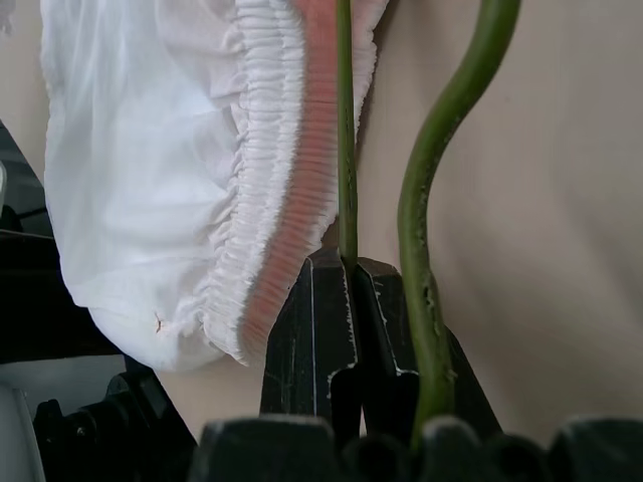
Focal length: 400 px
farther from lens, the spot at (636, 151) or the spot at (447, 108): the spot at (636, 151)
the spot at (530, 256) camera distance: 10.5cm
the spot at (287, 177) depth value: 12.4cm
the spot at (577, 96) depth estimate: 9.9cm
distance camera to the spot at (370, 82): 12.6cm
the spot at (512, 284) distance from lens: 10.7cm
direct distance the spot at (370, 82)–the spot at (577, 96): 5.7cm
